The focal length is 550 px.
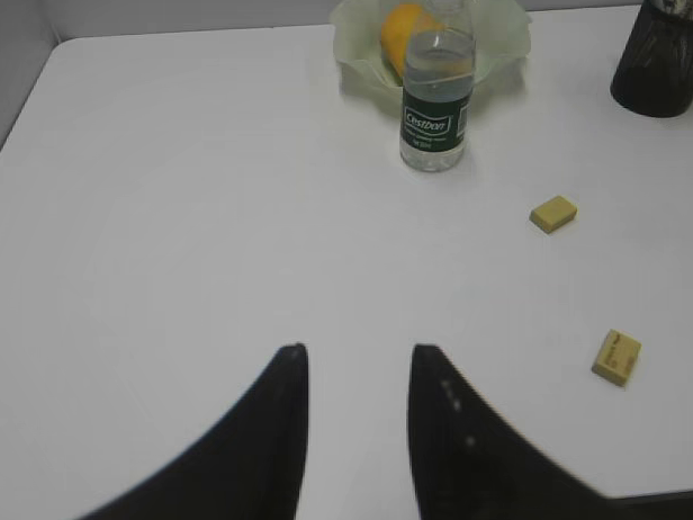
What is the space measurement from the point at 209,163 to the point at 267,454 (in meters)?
0.469

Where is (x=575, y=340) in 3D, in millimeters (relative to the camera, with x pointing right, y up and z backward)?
(159, -56, -390)

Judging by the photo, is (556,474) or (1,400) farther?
(1,400)

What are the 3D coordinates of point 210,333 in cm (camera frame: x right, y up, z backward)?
(-9.7, -5.3, -40.0)

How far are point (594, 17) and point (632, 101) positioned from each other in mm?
184

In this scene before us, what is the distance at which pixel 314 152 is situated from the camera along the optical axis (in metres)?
0.524

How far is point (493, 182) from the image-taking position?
492 mm

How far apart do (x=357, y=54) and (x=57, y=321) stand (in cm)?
39.0

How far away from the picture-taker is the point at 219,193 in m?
0.491

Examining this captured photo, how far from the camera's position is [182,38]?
25.98 inches

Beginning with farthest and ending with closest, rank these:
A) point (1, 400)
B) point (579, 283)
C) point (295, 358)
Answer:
point (579, 283), point (1, 400), point (295, 358)

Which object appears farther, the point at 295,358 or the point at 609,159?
the point at 609,159

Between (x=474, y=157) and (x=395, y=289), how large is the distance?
0.568 ft

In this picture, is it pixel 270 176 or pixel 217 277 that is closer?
pixel 217 277

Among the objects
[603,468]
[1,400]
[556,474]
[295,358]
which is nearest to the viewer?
[556,474]

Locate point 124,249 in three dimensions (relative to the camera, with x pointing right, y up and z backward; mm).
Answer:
(-181, 9, -452)

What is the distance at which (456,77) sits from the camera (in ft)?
1.417

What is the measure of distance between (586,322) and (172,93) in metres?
0.462

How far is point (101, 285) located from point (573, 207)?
379mm

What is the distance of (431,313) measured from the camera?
407mm

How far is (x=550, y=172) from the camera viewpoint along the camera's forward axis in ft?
1.637

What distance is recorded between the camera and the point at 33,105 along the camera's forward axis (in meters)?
0.579

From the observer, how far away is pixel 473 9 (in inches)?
24.25
